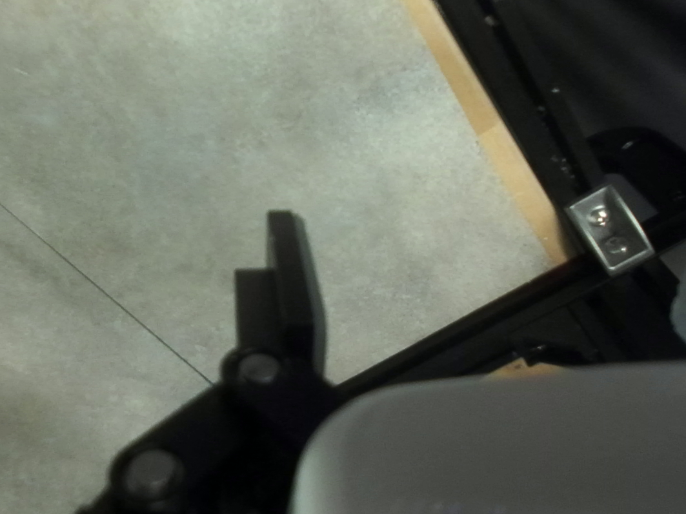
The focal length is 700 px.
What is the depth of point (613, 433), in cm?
7.4
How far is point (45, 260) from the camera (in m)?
0.287
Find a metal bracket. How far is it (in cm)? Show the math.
Position in the image: (608, 226)
Edges: (586, 194), (634, 265)
Size in the image = sqrt((634 - 586)^2 + (265 - 194)^2) = 86 px
Real size ≈ 3.4 cm
Distance from the camera = focal length * real size / size in the image = 700 * 3.4 / 86 = 27.7 cm
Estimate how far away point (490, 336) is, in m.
0.304
